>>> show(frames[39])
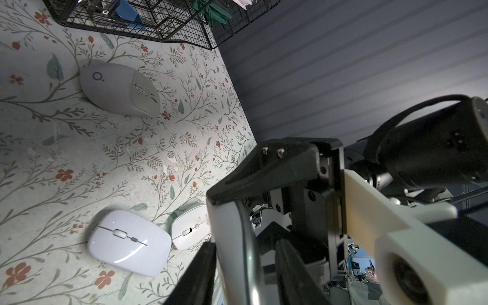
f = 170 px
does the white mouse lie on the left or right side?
left
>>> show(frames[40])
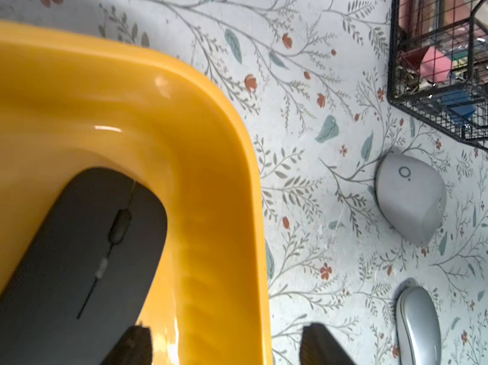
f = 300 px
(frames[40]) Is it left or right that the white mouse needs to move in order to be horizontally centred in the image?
left
